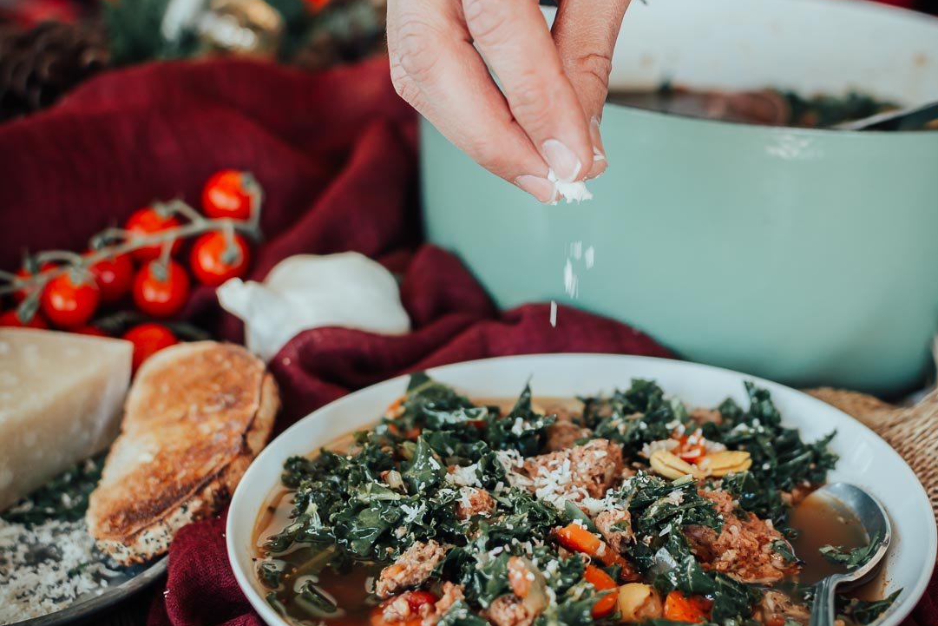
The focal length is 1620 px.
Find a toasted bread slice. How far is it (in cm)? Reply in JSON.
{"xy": [180, 445], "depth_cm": 60.4}
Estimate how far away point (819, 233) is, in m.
0.64
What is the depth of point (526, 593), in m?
0.50
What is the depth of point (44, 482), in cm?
63.0
